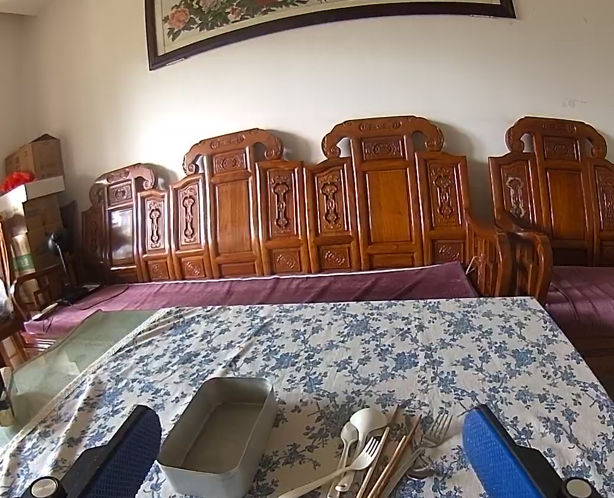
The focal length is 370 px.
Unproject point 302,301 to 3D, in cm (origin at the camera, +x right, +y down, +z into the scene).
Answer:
(-1.6, 18.3, 128.4)

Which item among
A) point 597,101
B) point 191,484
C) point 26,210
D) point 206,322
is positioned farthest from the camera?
point 26,210

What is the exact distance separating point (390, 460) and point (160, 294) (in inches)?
55.83

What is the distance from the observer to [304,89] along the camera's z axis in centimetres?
159.6

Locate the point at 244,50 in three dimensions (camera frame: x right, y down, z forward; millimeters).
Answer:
(-299, -982, 1609)

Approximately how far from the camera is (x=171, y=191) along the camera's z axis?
1811 mm

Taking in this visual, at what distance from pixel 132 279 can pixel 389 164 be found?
145.1 centimetres

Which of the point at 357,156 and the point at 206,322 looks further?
the point at 357,156

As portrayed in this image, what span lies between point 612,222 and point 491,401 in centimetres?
137.3

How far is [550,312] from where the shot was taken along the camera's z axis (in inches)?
35.24

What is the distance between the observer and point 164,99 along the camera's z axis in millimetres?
1758

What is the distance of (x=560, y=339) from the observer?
616 mm

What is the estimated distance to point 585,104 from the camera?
4.151 feet

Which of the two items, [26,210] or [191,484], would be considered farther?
[26,210]

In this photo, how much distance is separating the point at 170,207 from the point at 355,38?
121.8cm

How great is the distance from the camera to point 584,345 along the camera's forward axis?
822 millimetres

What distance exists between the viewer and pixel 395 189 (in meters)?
1.524

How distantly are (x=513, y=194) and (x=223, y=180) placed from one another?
1.310m

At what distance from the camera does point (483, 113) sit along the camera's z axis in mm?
1427

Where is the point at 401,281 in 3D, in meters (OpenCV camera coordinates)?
(0.355, 0.116, 1.356)

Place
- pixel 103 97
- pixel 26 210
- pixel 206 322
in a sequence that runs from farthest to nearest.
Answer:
pixel 103 97
pixel 26 210
pixel 206 322

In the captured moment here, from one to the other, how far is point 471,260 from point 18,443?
58.27 inches

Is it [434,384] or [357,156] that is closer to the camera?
[434,384]
